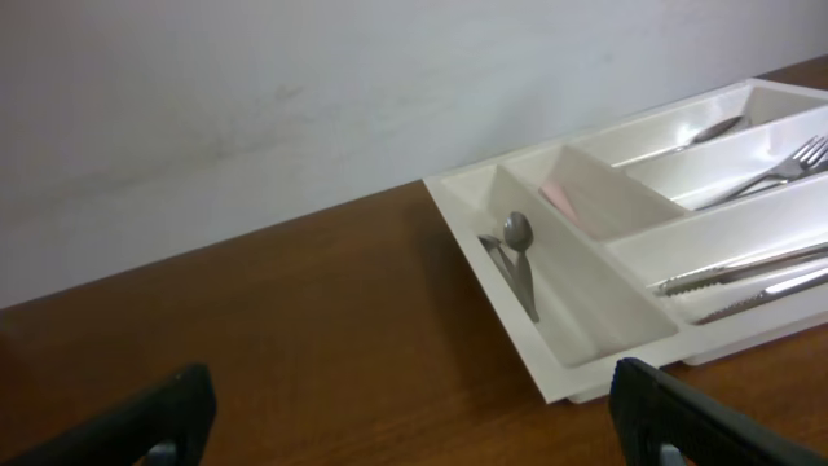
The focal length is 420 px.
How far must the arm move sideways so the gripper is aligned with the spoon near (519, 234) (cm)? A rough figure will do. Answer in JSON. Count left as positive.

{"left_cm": -10}

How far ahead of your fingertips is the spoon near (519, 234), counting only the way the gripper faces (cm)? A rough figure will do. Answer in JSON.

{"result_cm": 31}

